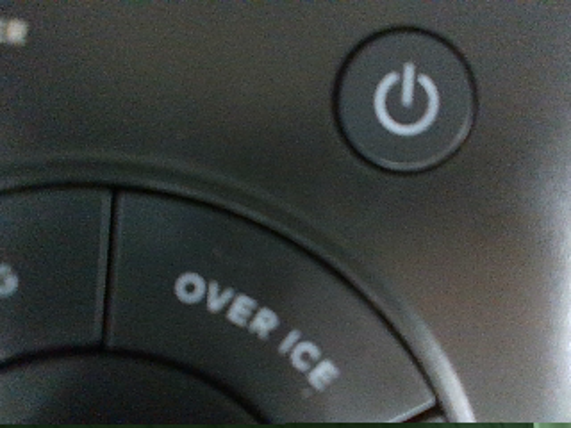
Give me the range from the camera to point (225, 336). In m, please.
0.046

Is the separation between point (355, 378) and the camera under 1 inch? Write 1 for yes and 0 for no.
0

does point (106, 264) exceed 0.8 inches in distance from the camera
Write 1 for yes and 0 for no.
1

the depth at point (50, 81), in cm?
4.4

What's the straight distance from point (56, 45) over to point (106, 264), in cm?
1.8

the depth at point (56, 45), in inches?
1.7

